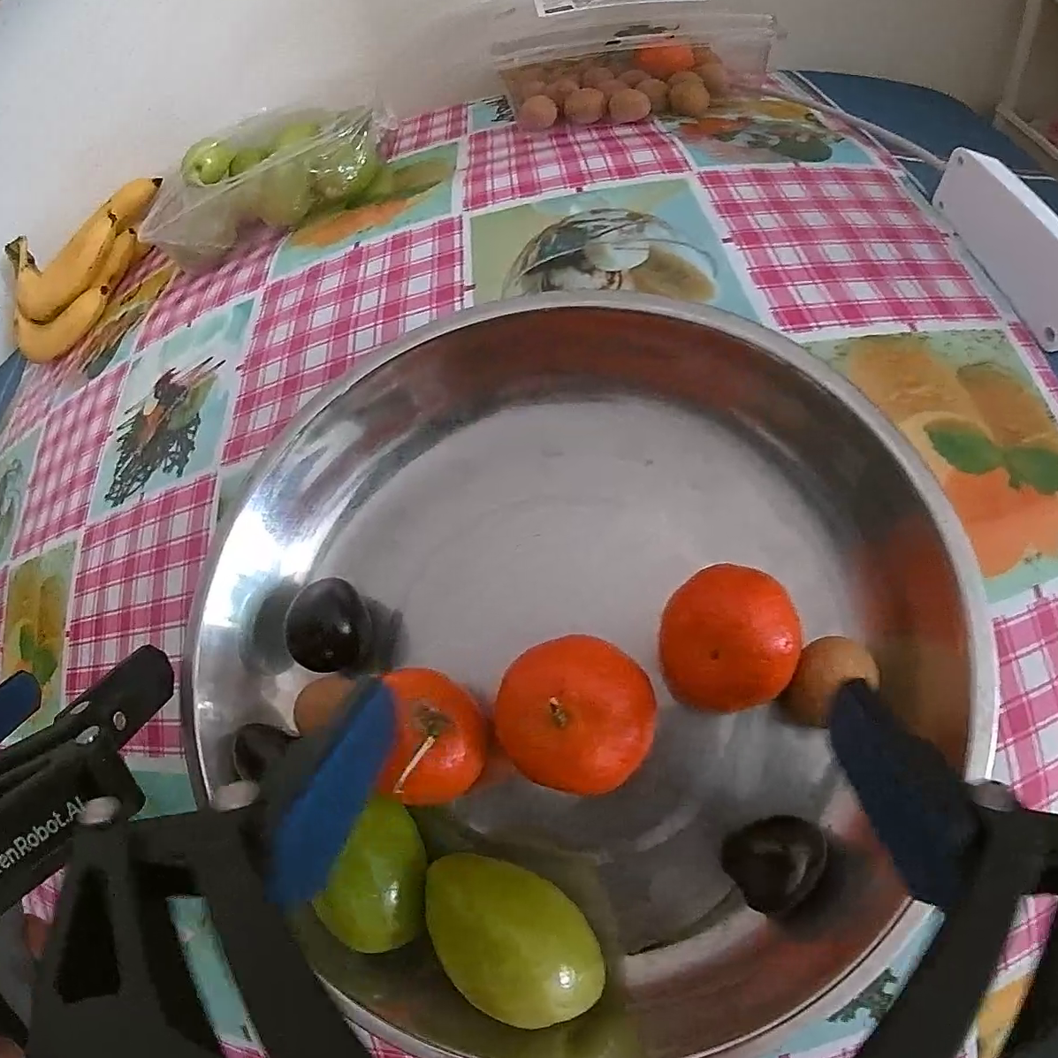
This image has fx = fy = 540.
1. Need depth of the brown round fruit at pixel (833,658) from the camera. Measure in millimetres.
That's 126 mm.
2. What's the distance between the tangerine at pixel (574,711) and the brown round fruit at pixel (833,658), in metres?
I get 0.066 m.
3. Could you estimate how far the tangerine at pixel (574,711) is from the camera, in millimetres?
115 mm from the camera.
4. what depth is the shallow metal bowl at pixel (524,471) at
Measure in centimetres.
About 17.8 cm from the camera.
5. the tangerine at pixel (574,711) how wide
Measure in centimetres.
Around 3.8 cm across.
